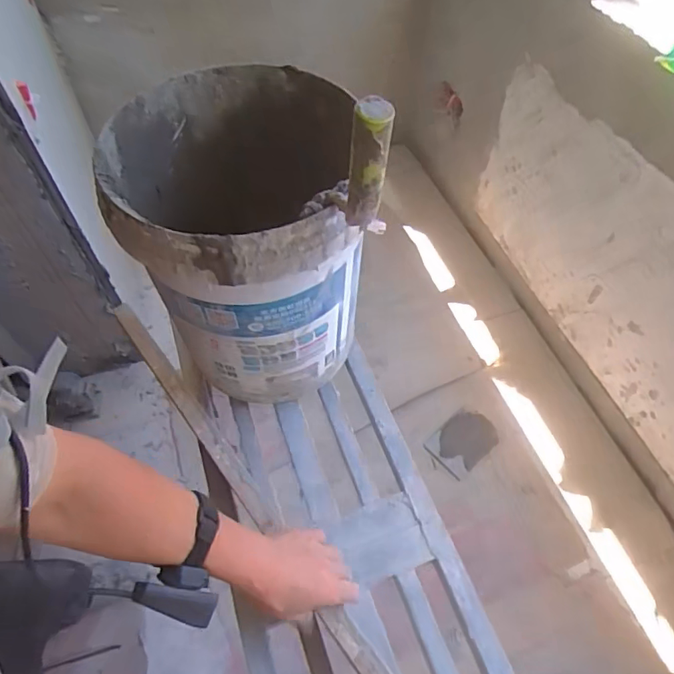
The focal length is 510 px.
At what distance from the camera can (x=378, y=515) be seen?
27.03 inches

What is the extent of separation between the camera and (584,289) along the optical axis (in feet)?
4.490

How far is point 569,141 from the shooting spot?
4.080 feet

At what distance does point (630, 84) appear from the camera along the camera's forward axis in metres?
1.389

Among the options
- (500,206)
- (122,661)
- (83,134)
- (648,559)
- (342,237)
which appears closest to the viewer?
(342,237)

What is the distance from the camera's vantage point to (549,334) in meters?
1.514

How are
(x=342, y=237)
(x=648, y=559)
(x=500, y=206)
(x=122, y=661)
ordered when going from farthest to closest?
(x=500, y=206)
(x=648, y=559)
(x=122, y=661)
(x=342, y=237)

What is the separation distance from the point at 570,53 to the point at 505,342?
0.815 metres

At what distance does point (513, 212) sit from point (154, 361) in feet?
3.979

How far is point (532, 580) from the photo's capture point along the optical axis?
1221 millimetres

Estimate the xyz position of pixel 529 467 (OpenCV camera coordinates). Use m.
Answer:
(0.506, 0.341, 1.343)

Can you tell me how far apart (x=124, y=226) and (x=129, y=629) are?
3.303 feet

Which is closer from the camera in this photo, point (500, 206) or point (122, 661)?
point (122, 661)

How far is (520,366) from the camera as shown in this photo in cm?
151.4

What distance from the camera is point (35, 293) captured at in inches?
47.20

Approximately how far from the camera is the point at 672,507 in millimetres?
1254

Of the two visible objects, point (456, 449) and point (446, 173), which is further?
point (446, 173)

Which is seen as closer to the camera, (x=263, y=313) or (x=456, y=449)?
(x=263, y=313)

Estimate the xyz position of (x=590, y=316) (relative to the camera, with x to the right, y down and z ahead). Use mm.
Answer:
(680, -55, 1376)

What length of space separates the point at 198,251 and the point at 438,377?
1126mm

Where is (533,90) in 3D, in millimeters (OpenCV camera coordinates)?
(515, -645, 1340)

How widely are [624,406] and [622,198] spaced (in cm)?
52.2

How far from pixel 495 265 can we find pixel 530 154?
1.249 feet
